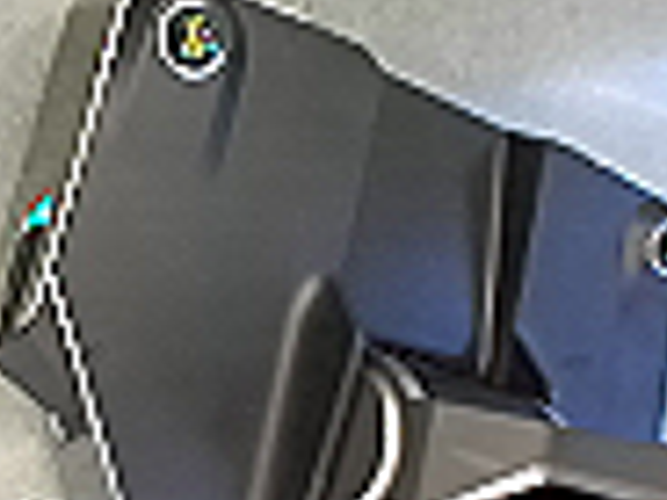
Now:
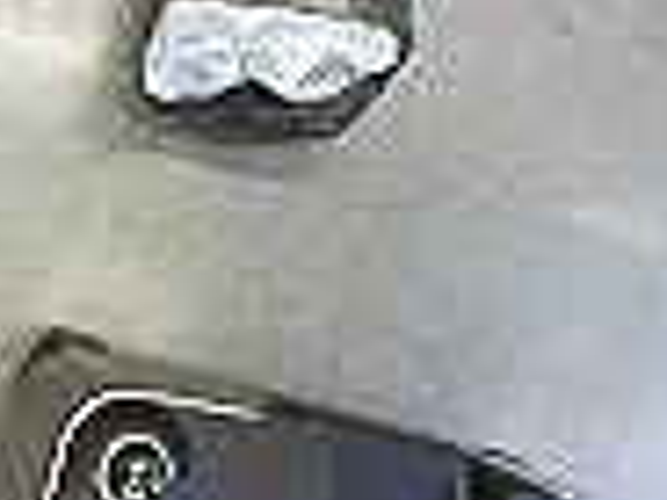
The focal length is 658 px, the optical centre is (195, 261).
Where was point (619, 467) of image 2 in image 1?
hidden
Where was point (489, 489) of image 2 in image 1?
[526, 154]
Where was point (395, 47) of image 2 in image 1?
out of view
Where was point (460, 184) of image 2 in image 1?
out of view
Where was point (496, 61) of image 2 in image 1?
out of view
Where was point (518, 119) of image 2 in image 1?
out of view
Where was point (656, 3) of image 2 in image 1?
out of view
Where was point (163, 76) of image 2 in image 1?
out of view
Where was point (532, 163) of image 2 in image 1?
out of view
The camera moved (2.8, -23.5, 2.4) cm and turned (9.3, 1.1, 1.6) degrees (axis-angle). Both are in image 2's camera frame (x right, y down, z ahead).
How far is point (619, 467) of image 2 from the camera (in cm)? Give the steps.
In image 1: hidden, so can't triangulate
Depth by eye ≈ 111.6 cm
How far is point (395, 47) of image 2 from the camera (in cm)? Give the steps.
In image 1: out of view, so can't triangulate
Depth by eye ≈ 67.2 cm
